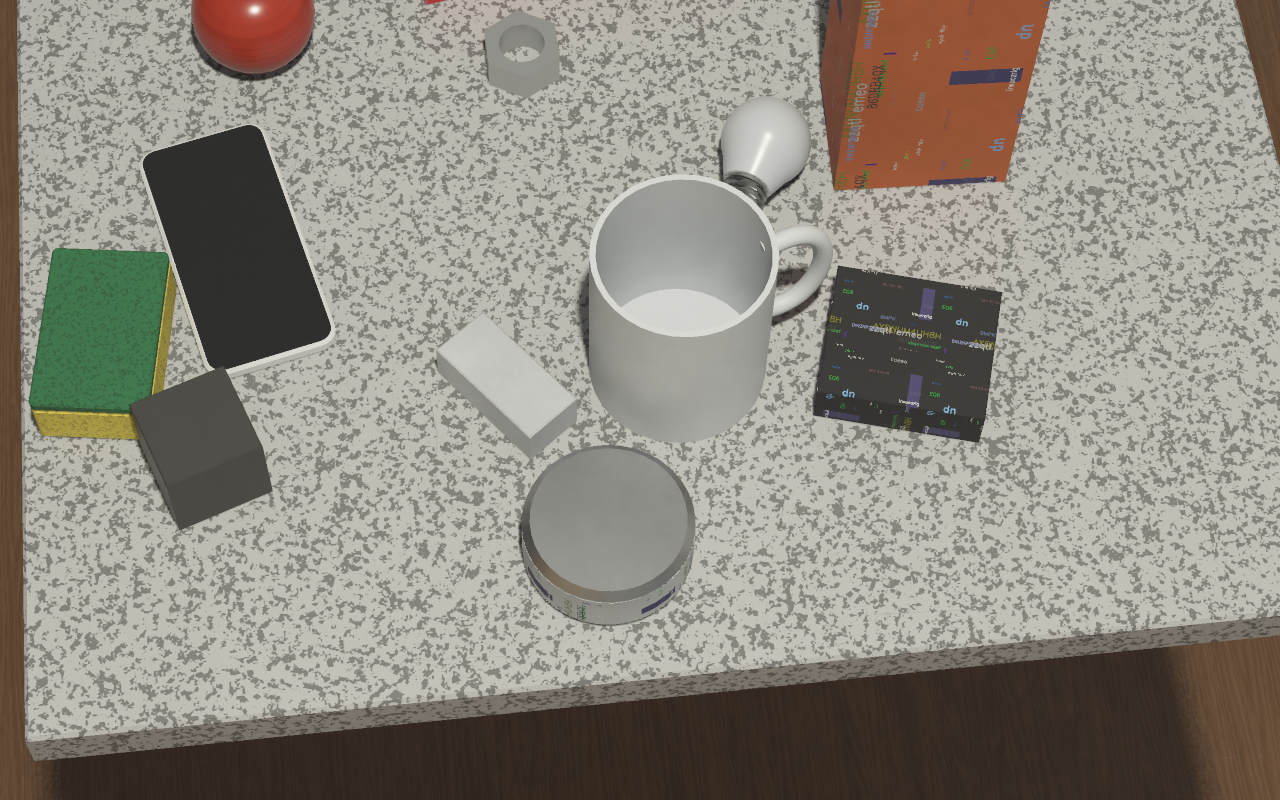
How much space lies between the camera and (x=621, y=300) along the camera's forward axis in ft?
4.64

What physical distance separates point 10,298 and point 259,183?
1038mm

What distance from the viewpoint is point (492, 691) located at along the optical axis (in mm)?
1324

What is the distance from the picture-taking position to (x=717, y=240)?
4.514ft

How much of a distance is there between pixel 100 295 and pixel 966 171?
1.500 ft

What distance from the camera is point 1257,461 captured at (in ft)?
4.56

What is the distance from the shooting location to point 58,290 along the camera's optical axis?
1.38m

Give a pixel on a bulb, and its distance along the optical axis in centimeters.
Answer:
(764, 146), 142.4 centimeters

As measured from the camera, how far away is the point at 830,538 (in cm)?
136.6

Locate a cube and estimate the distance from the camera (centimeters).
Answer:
(201, 447), 132.7 centimeters

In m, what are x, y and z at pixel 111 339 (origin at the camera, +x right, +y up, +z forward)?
(-0.265, 0.030, 1.371)

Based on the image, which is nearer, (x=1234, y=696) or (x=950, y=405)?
(x=950, y=405)

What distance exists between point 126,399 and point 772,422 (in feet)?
1.07

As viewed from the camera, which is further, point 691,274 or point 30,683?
point 691,274

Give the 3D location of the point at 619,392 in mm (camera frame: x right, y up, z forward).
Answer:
(-10, 4, 1366)

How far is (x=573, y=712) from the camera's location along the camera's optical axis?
7.378 feet

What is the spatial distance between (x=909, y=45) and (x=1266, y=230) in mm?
243

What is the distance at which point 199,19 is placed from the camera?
1.45 metres

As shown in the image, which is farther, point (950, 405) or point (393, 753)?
point (393, 753)
